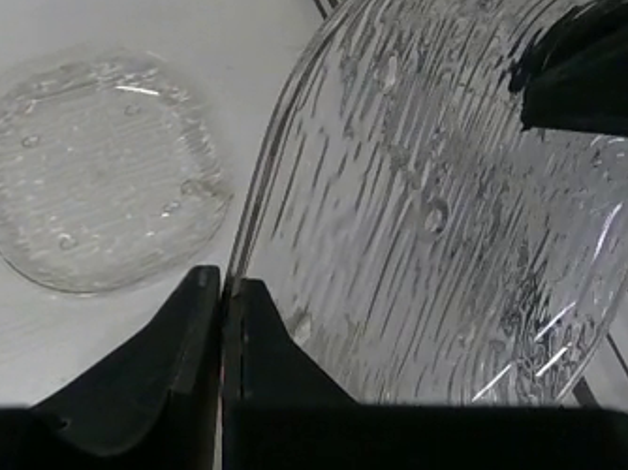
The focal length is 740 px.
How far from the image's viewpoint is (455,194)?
0.635ft

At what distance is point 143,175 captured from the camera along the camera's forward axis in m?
0.429

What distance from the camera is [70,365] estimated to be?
0.391m

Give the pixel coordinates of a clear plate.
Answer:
(444, 183)

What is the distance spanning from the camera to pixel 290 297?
17.0 centimetres

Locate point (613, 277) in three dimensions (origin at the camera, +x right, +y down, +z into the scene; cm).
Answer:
(9.1, 1.3, 23.2)

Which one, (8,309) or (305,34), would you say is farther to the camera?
(305,34)

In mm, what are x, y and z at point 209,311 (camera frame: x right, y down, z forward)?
(-17, 12, 121)

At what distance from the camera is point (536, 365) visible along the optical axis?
220 millimetres

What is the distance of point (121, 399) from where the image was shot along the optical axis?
8.3cm

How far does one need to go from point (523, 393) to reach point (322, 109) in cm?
10.8

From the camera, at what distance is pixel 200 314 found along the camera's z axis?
118mm

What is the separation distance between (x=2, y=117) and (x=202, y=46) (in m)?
0.130

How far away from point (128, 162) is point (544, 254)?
0.914ft

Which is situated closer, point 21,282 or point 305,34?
point 21,282

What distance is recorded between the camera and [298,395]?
0.282 ft

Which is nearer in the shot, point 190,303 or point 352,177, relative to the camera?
point 190,303

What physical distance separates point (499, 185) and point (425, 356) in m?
0.050
